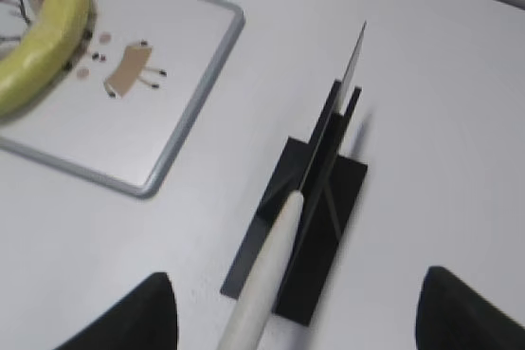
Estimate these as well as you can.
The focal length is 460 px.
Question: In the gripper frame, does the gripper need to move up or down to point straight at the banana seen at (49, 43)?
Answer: up

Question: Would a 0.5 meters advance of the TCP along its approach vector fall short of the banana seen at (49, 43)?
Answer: no

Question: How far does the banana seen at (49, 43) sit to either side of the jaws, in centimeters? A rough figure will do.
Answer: left by 21

